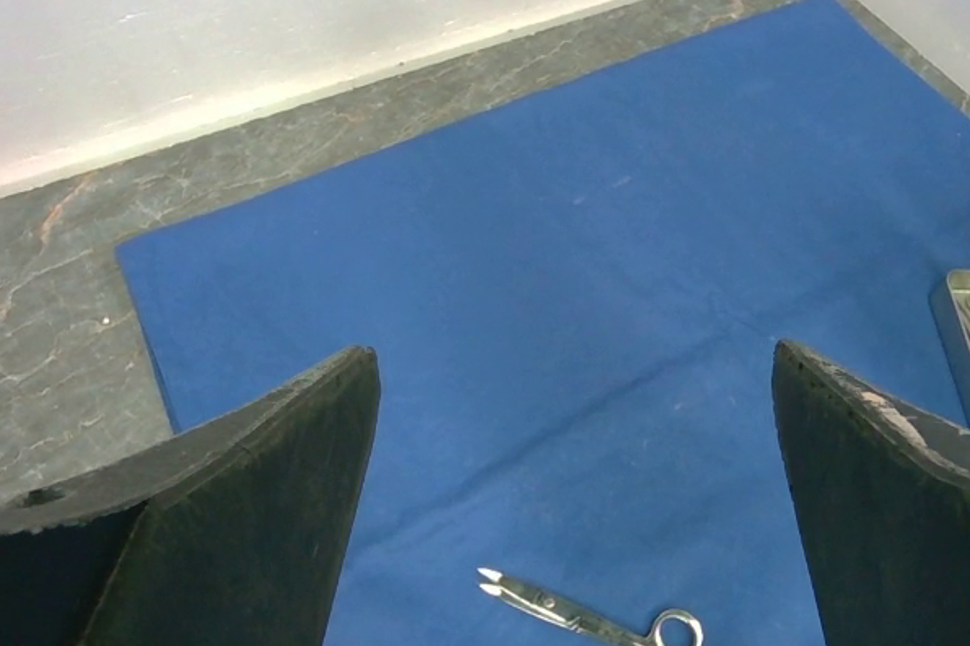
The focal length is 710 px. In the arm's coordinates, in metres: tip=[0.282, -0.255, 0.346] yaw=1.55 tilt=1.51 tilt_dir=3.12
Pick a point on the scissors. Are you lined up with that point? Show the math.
Scissors: pixel (526, 596)
Spot straight below the gripper: (535, 625)
Error right in the picture ≈ -0.006 m
Error up in the picture ≈ 0.016 m
Picture right, in the arm's axes = (cos(yaw), sin(yaw)) = (cos(1.55), sin(1.55)) = (0.021, 1.000)
Picture up, in the arm's axes = (-sin(yaw), cos(yaw)) = (-1.000, 0.021)
Move = error right · picture right + error up · picture up = -0.006 · (0.021, 1.000) + 0.016 · (-1.000, 0.021) = (-0.016, -0.006) m
New position = tip + move = (0.282, -0.255) + (-0.016, -0.006) = (0.266, -0.261) m
Distance to move = √((-0.016)² + (-0.006)²) = 0.017 m
Lined up (within 0.02 m)? 0.017 < 0.02, so yes
